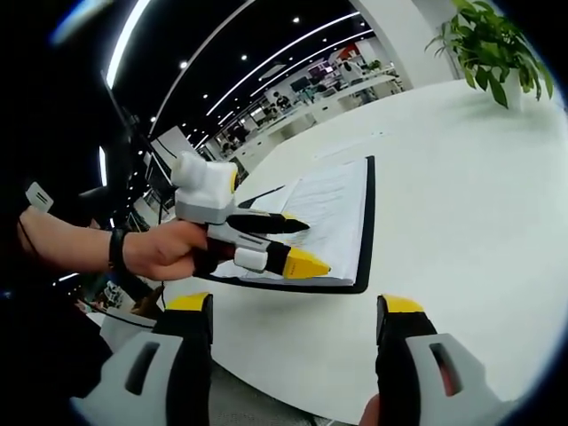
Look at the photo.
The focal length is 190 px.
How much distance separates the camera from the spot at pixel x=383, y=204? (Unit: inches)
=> 10.3
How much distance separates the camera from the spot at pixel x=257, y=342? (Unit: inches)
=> 7.9
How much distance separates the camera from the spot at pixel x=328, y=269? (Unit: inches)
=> 7.6
